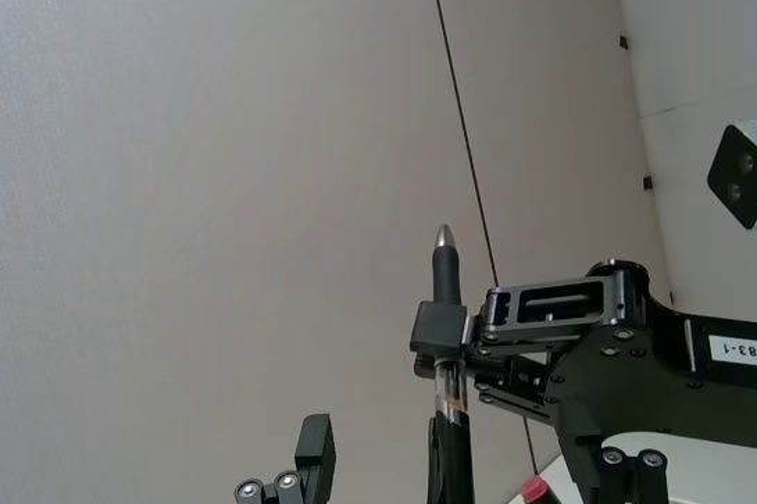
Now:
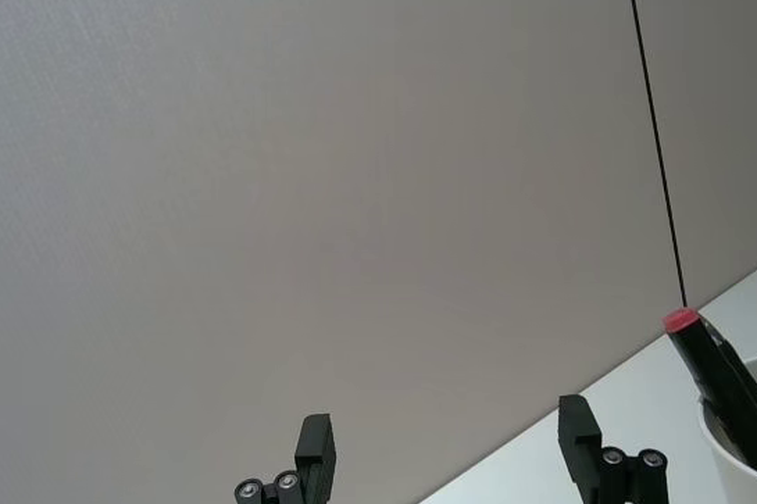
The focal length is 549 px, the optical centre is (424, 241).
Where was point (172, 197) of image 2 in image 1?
[62, 370]
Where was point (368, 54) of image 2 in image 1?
[268, 240]
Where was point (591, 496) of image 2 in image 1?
on the gripper
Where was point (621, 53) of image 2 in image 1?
[473, 246]
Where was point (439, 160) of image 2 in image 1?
[324, 334]
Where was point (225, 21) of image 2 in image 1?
[142, 206]
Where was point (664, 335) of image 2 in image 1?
[519, 495]
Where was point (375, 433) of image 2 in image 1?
out of view
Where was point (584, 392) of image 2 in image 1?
out of view
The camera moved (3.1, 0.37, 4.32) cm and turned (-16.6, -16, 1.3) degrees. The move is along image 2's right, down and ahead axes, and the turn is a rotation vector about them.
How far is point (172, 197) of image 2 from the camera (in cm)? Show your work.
In image 1: (62, 370)
Lens distortion: small
Corrected for the turn = (62, 370) rotated by (16.6, 16, -1.3) degrees = (259, 207)
Disparity in x = 259 - 172 = 87 px
Pixels from centre = 259 - 424 = -165 px
Depth = (focal length * move right - pixels from centre * move ahead) / disparity = (549 * 3.1 - (-165) * 4.32) / 87 = (1701.9 - (-712.8)) / 87 = 2414.7 / 87 = 27.8 cm
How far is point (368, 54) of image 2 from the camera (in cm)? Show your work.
In image 1: (268, 240)
Lens distortion: small
Corrected for the turn = (268, 240) rotated by (16.6, 16, -1.3) degrees = (421, 80)
Disparity in x = 421 - 368 = 53 px
Pixels from centre = 421 - 424 = -3 px
Depth = (focal length * move right - pixels from centre * move ahead) / disparity = (549 * 3.1 - (-3) * 4.32) / 53 = (1701.9 - (-12.96)) / 53 = 1714.86 / 53 = 32.4 cm
